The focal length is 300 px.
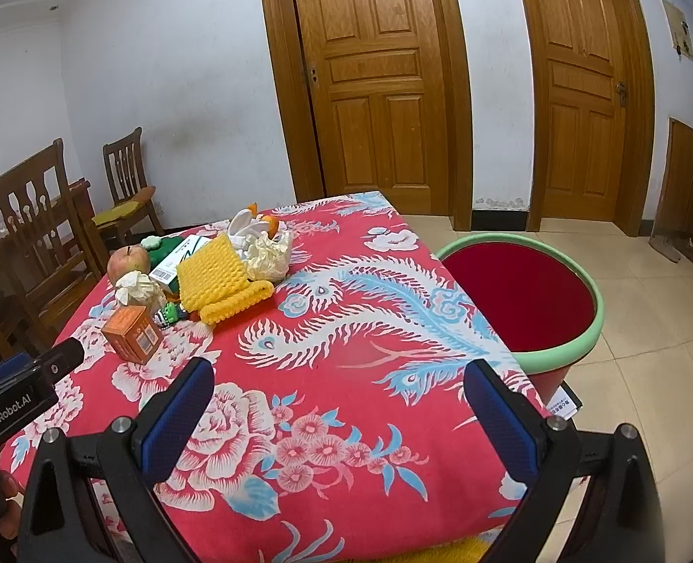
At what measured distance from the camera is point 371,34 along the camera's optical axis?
1.24 m

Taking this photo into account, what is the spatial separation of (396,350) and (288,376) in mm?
88

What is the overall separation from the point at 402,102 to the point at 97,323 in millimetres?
1705

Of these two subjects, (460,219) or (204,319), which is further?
(460,219)

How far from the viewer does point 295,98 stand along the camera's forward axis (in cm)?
140.6

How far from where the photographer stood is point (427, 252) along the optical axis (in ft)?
1.16

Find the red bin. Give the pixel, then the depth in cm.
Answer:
[524,293], 42.1 cm

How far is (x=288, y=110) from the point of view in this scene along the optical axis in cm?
137.9

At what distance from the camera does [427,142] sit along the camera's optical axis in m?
1.55

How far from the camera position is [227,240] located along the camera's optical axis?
1.040 feet

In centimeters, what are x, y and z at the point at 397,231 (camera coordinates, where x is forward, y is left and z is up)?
(41.3, -7.2, 7.0)

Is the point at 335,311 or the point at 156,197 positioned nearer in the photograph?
the point at 335,311

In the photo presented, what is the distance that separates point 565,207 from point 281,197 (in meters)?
1.84

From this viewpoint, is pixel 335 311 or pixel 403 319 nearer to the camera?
pixel 403 319

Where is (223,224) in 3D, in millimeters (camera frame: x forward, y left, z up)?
(549, 244, 113)

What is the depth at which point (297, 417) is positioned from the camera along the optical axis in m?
0.19

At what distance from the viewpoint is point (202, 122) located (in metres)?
1.45

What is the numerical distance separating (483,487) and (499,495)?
0.47 inches
